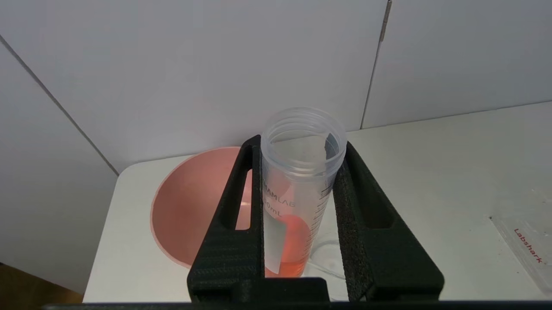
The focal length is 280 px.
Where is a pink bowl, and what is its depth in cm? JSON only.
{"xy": [184, 203], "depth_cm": 34.6}
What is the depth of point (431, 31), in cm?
33.6
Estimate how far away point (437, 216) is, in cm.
34.8
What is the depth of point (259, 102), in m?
0.384
